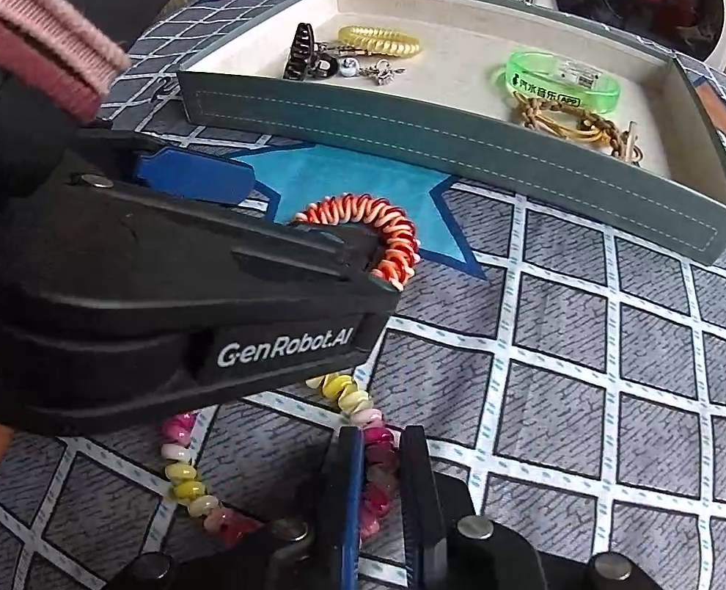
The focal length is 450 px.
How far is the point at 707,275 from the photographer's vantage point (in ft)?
0.56

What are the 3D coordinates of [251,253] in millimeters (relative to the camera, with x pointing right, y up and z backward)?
(-20, 7, -78)

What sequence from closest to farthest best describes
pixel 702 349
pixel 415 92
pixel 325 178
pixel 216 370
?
pixel 216 370 → pixel 702 349 → pixel 325 178 → pixel 415 92

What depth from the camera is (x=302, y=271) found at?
0.09 meters

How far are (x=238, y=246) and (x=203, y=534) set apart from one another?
3.42 inches

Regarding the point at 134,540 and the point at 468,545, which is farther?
the point at 134,540

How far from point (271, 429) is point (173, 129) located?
0.612 feet

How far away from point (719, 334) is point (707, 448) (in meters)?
0.06

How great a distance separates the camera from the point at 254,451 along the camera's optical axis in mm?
126

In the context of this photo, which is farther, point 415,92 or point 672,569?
point 415,92

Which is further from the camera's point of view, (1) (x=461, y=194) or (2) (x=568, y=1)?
(2) (x=568, y=1)

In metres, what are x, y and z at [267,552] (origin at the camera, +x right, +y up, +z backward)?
(-0.017, -0.043, -0.066)

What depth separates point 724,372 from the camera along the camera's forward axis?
0.14 metres

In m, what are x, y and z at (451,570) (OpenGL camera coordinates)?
(0.015, -0.046, -0.065)

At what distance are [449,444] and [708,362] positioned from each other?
0.386ft

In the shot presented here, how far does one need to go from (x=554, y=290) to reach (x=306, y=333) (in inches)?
4.60

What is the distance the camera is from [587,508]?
0.11 m

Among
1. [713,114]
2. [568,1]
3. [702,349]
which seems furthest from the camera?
[568,1]

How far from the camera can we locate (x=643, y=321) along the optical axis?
154 millimetres

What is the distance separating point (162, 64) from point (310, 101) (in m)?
0.19

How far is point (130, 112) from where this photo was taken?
0.25m

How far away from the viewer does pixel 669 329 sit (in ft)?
0.50

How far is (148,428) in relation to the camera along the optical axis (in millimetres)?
130
